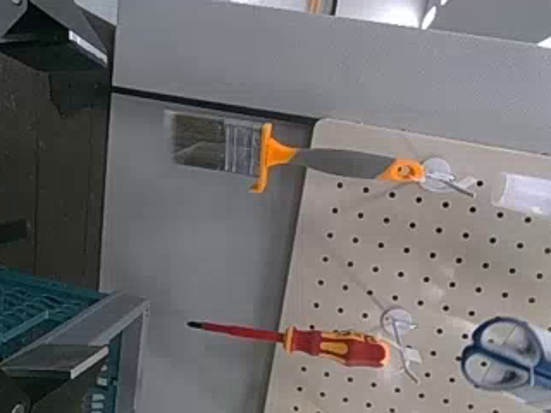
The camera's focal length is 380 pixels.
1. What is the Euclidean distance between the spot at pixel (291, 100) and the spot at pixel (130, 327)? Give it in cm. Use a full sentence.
A string stretched from the spot at pixel (291, 100) to the spot at pixel (130, 327) would measure 29.4 cm.
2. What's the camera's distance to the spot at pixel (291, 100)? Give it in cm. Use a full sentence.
The estimated depth of the spot at pixel (291, 100) from the camera is 43.8 cm.
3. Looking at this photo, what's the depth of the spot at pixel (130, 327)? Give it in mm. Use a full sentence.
Measured from the camera, the spot at pixel (130, 327) is 333 mm away.
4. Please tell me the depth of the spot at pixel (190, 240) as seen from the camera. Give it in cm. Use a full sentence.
Along the camera's viewing axis, the spot at pixel (190, 240) is 48.6 cm out.
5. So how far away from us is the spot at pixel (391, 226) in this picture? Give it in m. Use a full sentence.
The spot at pixel (391, 226) sits 0.410 m from the camera.
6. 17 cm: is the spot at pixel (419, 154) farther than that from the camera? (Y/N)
Y.
